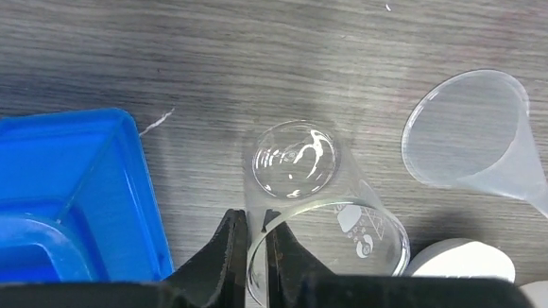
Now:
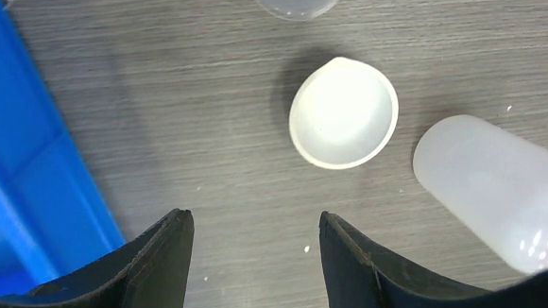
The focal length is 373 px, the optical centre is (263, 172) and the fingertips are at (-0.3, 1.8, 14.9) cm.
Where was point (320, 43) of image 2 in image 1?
[449, 208]
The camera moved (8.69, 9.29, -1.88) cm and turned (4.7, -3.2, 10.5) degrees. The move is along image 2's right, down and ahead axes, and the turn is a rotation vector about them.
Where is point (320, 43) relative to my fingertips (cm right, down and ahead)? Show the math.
Same point in image 1: (449, 208)
Lens distortion: small
Corrected for the turn = (449, 208) rotated by (-4.7, 3.2, -10.5) degrees = (484, 203)
Disparity in x = 484 − 320 = 164 px
Pixels from centre = 484 − 263 = 221 px
Depth = (focal length × move right − pixels from centre × move ahead) ÷ disparity = (373 × 8.69 − 221 × (-1.88)) ÷ 164 = (3241.37 − (-415.48)) ÷ 164 = 3656.85 ÷ 164 = 22.3 cm
Right of the camera = (x − centre x) × depth ÷ focal length = (320 − 263) × 22.3 ÷ 373 = 3.4 cm
Down from the camera = (y − centre y) × depth ÷ focal length = (43 − 172) × 22.3 ÷ 373 = -7.7 cm
From the fingertips = (right, down, depth) − fingertips = (3.4, -7.7, 22.3) − (-0.3, 1.8, 14.9) = (3.7, -9.5, 7.4) cm
Between the fingers? no
